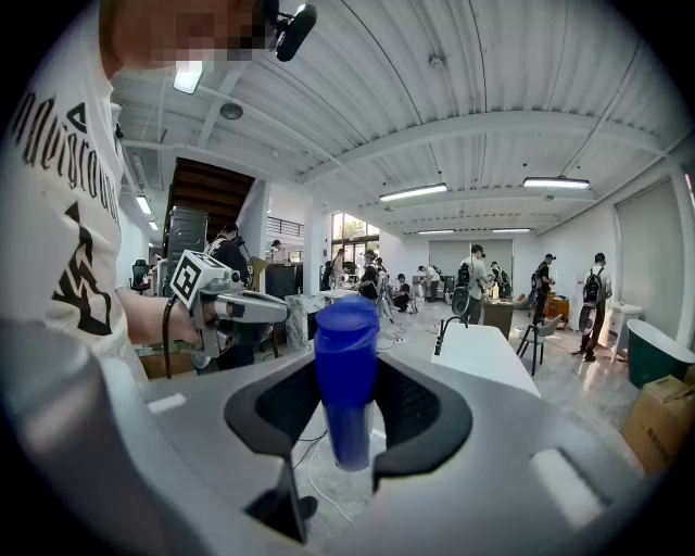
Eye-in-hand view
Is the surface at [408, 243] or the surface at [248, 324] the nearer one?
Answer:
The surface at [248, 324]
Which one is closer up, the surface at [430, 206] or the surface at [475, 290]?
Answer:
The surface at [475, 290]
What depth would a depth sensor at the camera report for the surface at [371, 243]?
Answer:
5.4 m
